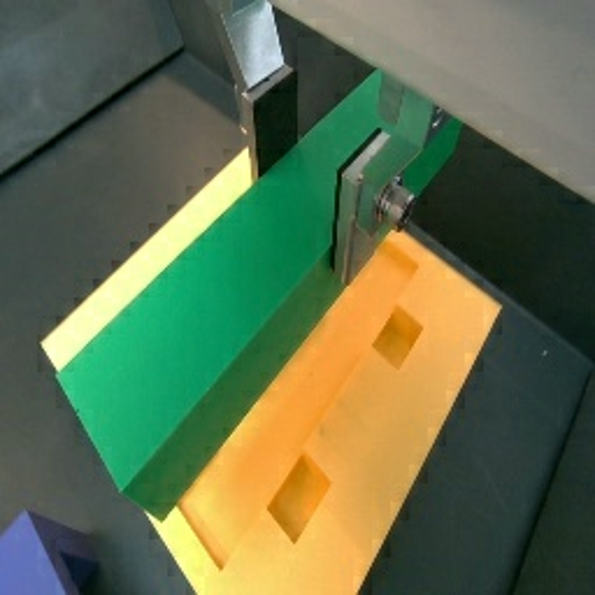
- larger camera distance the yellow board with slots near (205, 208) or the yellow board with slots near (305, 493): the yellow board with slots near (205, 208)
